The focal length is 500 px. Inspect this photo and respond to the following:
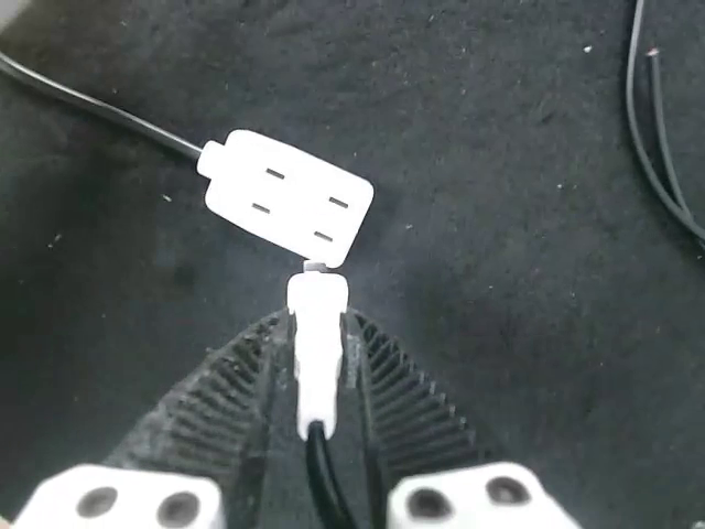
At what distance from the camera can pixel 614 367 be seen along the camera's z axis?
0.607ft

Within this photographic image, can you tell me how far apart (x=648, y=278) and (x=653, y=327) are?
0.019 meters

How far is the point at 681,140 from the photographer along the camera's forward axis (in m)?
0.169

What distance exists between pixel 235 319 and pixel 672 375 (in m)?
0.163

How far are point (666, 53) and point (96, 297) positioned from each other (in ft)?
0.691

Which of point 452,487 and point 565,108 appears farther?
point 565,108

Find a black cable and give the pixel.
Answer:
[100,105]

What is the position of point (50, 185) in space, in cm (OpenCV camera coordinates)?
(-10.1, -2.4, 17.1)

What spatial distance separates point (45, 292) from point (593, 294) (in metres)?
0.195

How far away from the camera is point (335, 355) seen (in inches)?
4.85

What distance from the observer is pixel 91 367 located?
18.5 centimetres

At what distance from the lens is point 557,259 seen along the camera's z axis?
6.96 inches

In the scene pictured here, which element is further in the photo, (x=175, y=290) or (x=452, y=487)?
(x=175, y=290)

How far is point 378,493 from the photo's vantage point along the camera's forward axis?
0.079 metres

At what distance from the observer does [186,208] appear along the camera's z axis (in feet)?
0.567

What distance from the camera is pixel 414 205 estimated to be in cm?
17.3

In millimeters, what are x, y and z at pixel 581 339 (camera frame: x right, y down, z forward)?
(86, 30, 183)

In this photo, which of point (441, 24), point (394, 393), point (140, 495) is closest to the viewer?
point (140, 495)
